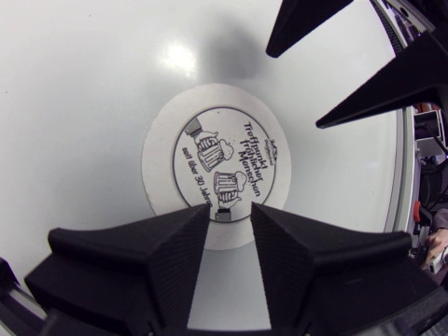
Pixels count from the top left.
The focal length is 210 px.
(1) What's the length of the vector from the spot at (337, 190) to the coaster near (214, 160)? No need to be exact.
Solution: About 13 cm.
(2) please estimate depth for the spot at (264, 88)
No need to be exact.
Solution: About 15 cm.
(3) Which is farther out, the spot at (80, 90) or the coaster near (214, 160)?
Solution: The coaster near (214, 160).
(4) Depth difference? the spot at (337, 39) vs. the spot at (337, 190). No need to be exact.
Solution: About 3 cm.
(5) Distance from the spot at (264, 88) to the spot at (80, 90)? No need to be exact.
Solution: About 12 cm.
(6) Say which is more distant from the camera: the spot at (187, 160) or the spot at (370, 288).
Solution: The spot at (187, 160).
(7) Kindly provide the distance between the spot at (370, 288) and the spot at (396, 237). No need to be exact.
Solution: About 2 cm.
